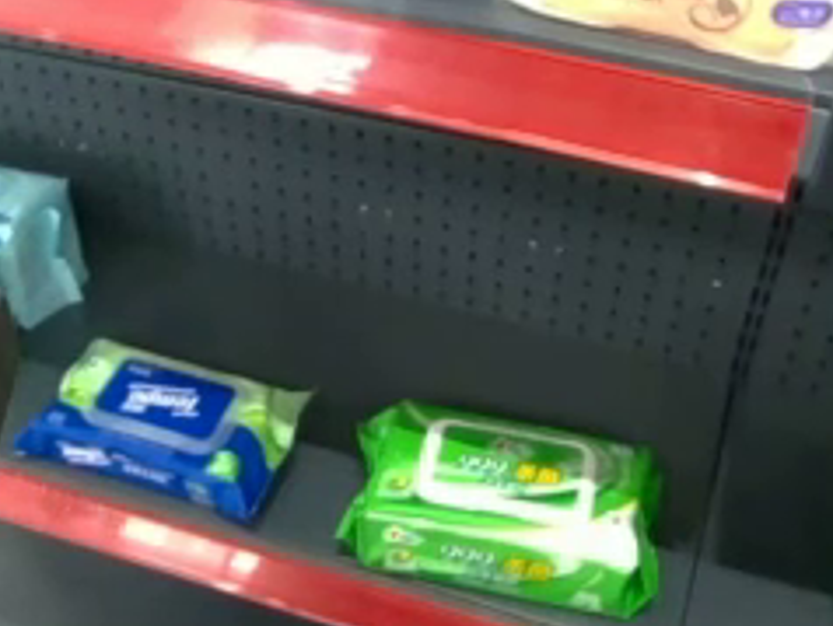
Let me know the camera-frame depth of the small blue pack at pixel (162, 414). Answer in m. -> Approx. 0.77 m
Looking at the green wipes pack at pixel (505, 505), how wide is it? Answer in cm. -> Approx. 11 cm
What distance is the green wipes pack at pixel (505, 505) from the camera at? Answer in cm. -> Approx. 69 cm
